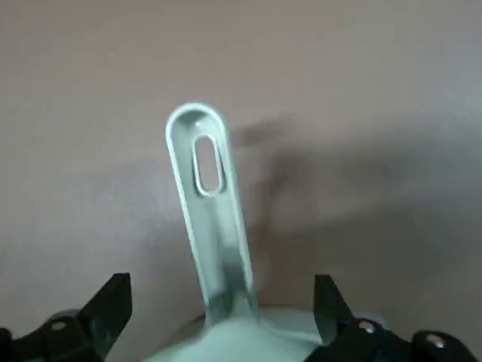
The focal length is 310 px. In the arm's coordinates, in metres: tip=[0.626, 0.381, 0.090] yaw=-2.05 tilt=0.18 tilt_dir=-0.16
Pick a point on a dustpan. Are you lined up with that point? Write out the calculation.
Dustpan: at (232, 347)
Going straight down, the gripper lands at: (231, 264)
Gap right in the image ≈ -0.001 m
Gap up in the image ≈ -0.053 m
Image right, in the arm's axes = (cos(yaw), sin(yaw)) = (cos(-2.05), sin(-2.05)) = (-0.461, -0.887)
Image up, in the arm's axes = (-sin(yaw), cos(yaw)) = (0.887, -0.461)
Move = gap right × image right + gap up × image up = -0.001 × (-0.461, -0.887) + (-0.053) × (0.887, -0.461) = (-0.047, 0.025) m
Target = tip + move = (0.626, 0.381) + (-0.047, 0.025) = (0.579, 0.406) m
Length of the move = √((-0.047)² + 0.025²) = 0.053 m
Lined up (within 0.02 m)? 0.053 ≥ 0.02, so no
